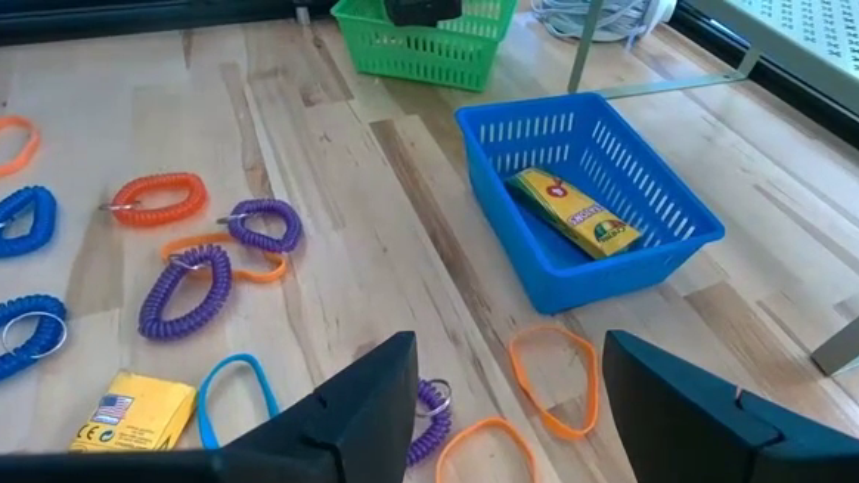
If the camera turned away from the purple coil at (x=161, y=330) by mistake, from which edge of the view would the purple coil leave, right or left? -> Left.
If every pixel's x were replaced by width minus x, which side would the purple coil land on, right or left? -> Right.
